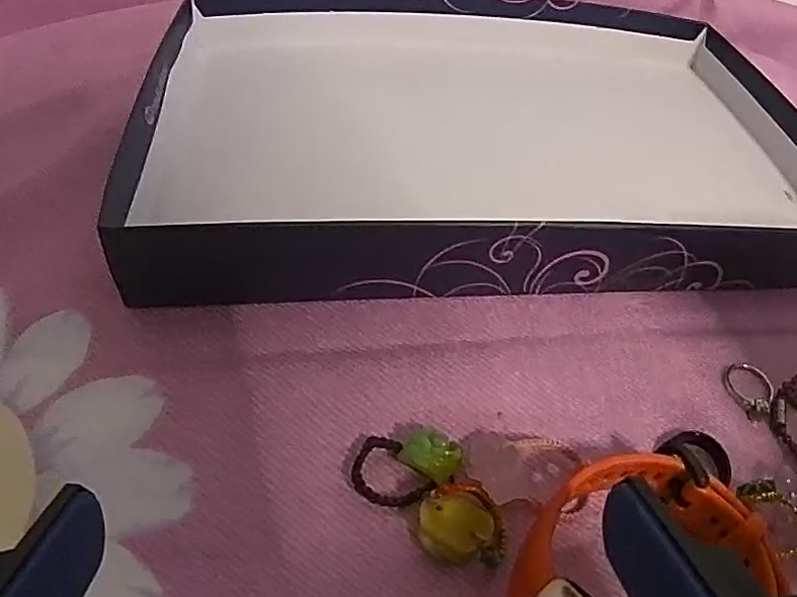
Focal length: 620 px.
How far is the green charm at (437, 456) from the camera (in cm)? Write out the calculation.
Real size ≈ 1.5 cm
Opposite edges: (405, 437), (458, 469)
Size in pixels = √((458 − 405)² + (469 − 437)²) = 62 px
Depth = focal length × real size / size in pixels = 620 × 1.5 / 62 = 15.0 cm
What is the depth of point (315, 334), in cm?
17.7
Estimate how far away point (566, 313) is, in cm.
18.5
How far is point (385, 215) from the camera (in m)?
0.210
